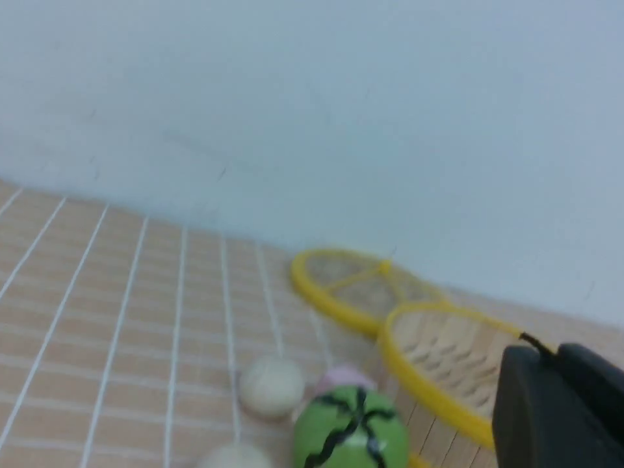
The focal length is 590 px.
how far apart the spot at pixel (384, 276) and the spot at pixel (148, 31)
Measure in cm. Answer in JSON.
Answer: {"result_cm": 40.7}
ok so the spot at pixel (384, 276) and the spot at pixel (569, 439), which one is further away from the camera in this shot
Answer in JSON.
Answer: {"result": "spot at pixel (384, 276)"}
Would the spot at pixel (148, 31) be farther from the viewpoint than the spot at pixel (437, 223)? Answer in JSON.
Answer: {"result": false}
